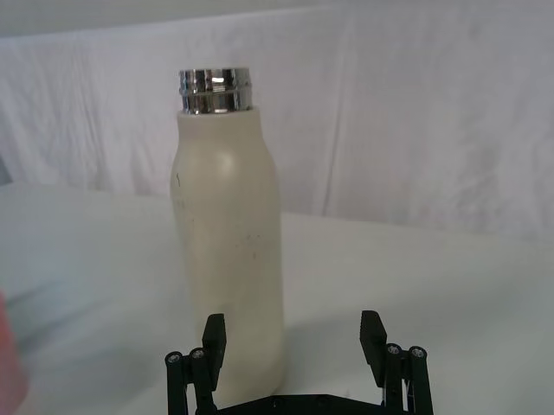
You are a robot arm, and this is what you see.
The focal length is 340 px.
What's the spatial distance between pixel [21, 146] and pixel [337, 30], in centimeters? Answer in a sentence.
Between pixel [21, 146] and pixel [337, 30], the distance is 78.9cm.

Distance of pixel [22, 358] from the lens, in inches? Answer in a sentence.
Measured from the camera, pixel [22, 358] is 11.4in away.

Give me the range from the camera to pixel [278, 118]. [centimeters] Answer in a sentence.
Pixel [278, 118] lies at roughly 56.7cm from the camera.

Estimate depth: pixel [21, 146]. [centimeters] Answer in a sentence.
Pixel [21, 146] sits 81.8cm from the camera.

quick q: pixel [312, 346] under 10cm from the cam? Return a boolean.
false

